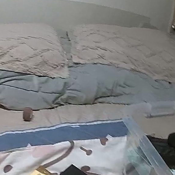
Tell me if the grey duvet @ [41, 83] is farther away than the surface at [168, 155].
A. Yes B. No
A.
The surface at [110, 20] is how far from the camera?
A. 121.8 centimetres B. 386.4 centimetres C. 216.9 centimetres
A.
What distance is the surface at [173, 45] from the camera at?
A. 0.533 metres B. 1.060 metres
B.
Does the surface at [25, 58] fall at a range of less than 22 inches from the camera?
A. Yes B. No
B.
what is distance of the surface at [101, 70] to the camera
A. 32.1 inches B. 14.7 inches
A.
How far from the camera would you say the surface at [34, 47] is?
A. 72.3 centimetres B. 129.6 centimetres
A.
